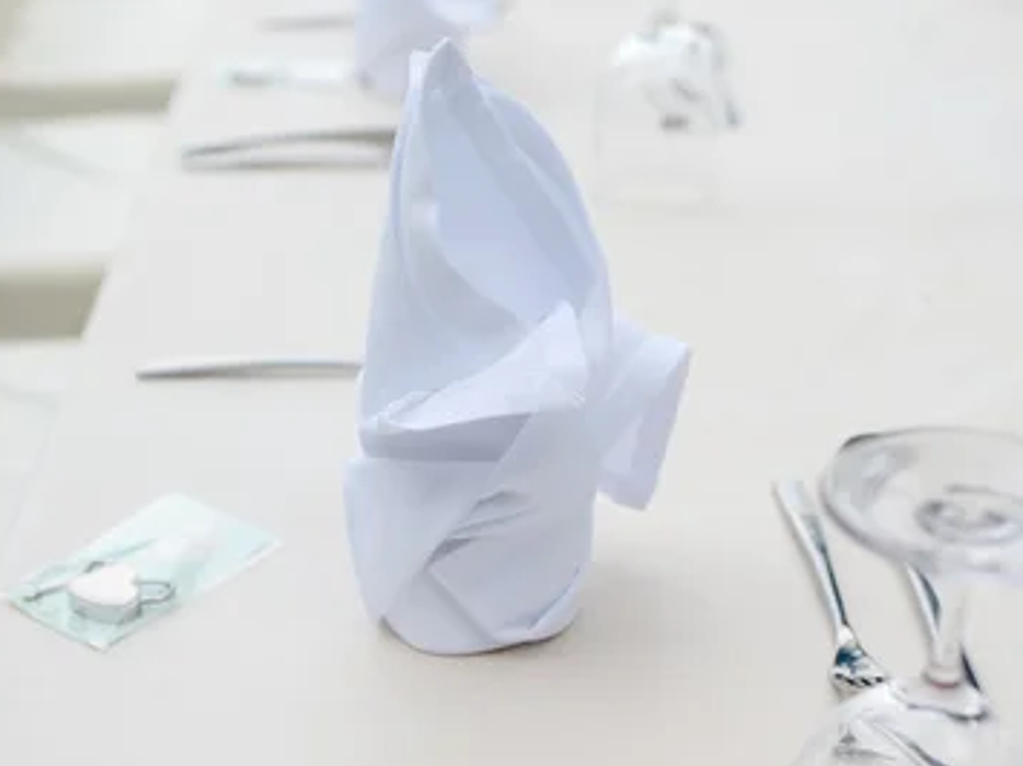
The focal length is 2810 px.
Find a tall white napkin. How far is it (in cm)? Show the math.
Position in the image: (491, 378)
Edges: (450, 44), (497, 643)
Size in pixels = √((497 − 450)² + (643 − 44)²) = 601 px
Real size ≈ 21.2 cm
Depth = focal length × real size / size in pixels = 2810 × 21.2 / 601 = 99.1 cm
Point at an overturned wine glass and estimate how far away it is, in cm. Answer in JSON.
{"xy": [664, 84], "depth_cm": 141.5}
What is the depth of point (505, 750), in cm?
94.4
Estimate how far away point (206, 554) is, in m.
1.055
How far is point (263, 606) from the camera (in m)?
1.021
